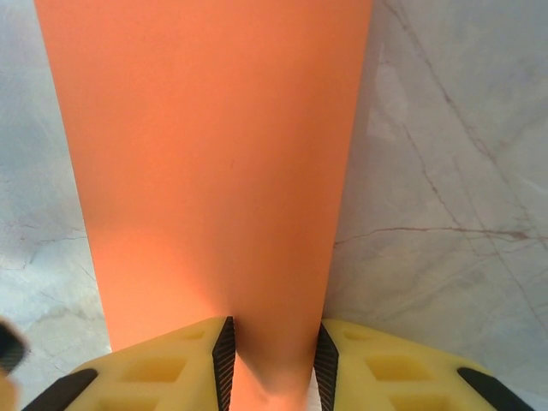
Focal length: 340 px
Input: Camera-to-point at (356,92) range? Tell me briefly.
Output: I'd estimate 6.4cm.
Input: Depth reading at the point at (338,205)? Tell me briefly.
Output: Its depth is about 7.5cm.
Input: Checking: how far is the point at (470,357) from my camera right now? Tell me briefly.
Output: The camera is 7.6cm from the point at (470,357).
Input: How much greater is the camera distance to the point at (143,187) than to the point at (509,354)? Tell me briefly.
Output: By about 2.7cm.
